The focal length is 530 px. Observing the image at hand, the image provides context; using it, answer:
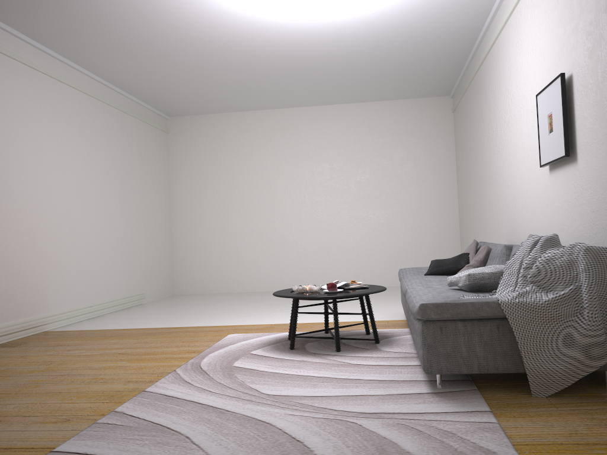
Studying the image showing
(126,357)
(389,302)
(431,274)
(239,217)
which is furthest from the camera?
(239,217)

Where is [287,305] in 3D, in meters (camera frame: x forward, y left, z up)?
(7.12, 0.50, -1.05)

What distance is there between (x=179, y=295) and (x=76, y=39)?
4.81 metres

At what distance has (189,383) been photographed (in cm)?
327

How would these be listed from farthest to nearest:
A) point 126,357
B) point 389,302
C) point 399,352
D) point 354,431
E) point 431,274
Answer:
1. point 389,302
2. point 431,274
3. point 126,357
4. point 399,352
5. point 354,431

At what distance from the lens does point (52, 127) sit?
6107mm

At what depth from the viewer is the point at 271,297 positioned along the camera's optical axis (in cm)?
827

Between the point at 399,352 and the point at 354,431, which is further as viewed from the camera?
the point at 399,352

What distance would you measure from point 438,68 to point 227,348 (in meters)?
5.13

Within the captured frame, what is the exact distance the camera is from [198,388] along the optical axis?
3.14m

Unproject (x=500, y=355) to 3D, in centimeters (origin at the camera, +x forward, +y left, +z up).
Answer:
(281, -94, -68)

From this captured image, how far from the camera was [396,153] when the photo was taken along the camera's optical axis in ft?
29.7

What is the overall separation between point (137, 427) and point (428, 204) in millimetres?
7146

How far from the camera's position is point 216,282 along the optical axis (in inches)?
369

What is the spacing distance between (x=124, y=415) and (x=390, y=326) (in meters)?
2.84

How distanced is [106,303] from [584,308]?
20.1 ft

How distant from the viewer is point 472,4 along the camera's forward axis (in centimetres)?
540

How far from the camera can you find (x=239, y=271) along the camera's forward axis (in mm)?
9325

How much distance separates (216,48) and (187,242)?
412 cm

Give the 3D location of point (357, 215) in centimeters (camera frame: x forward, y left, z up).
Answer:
(912, -58, 22)

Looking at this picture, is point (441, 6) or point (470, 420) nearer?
point (470, 420)

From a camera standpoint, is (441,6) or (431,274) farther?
(441,6)

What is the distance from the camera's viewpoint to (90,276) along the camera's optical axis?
22.2ft
